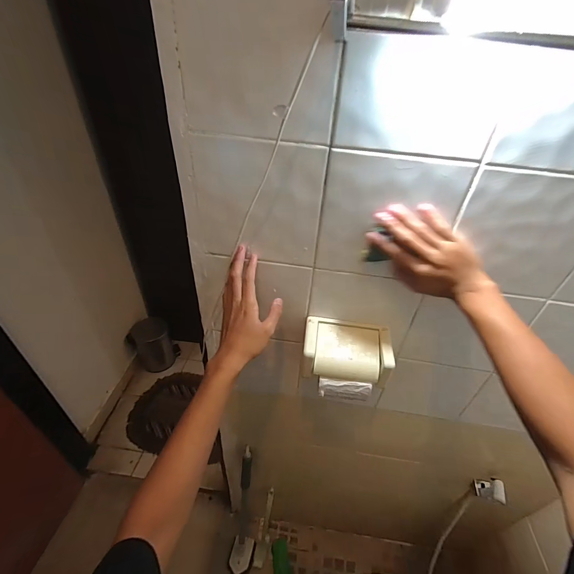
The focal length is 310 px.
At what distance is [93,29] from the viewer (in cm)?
128.7

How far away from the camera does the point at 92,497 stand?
148.6 cm

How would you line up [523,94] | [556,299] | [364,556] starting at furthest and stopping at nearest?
1. [364,556]
2. [556,299]
3. [523,94]

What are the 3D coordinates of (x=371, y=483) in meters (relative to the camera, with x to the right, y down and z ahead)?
(0.389, 0.894, 1.373)

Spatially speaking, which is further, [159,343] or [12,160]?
[159,343]

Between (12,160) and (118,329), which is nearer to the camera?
(12,160)

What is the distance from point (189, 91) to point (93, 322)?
1.649 m

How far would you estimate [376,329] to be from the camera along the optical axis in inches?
23.28

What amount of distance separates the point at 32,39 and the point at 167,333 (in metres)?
1.455

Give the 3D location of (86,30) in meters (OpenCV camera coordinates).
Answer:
(-0.792, -1.013, 1.268)

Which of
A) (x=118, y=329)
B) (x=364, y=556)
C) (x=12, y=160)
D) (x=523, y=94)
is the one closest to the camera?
(x=523, y=94)

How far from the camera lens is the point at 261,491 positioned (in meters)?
1.424

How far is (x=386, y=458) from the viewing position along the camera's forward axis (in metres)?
1.360

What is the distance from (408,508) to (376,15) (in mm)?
1612

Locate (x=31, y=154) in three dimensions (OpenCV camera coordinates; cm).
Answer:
(-97.8, -50.6, 122.2)

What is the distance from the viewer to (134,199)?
5.595 ft

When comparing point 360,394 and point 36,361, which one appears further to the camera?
point 36,361

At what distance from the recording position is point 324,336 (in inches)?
22.80

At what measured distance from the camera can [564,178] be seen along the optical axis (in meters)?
0.397

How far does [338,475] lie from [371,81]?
156.0cm

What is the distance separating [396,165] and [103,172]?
1563 millimetres

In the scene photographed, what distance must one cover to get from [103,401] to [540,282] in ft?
6.533

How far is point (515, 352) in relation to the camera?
15.08 inches
